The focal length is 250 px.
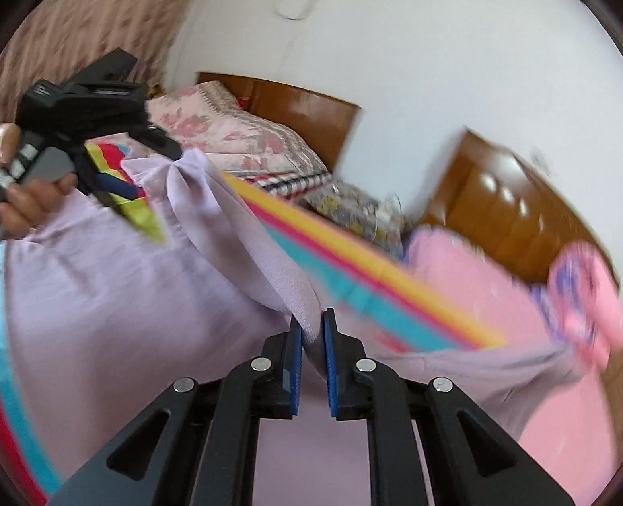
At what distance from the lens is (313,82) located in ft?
4.430

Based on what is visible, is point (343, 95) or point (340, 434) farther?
point (343, 95)

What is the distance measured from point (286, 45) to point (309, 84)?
0.384 metres

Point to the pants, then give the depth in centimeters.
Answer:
(119, 295), 19.7 centimeters

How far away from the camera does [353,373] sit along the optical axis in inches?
2.97

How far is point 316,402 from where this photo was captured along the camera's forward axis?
18.6 centimetres

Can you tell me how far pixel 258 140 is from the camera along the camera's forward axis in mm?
1225

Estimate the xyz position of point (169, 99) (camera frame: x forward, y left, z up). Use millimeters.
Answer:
(1293, 1001, 1086)

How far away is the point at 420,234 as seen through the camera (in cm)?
110.9

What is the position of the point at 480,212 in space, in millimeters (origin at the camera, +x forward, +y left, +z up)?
(1107, -911, 221)

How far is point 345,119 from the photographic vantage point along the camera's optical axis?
1.367 m

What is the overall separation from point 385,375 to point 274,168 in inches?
49.01

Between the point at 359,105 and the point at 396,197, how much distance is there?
0.616m

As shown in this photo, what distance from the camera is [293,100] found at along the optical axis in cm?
142.1

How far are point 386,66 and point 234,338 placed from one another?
1.598 metres

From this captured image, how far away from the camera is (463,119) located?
1083mm

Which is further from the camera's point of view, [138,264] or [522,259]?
[522,259]

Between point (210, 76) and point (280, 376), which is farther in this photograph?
point (210, 76)

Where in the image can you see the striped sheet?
[369, 267]
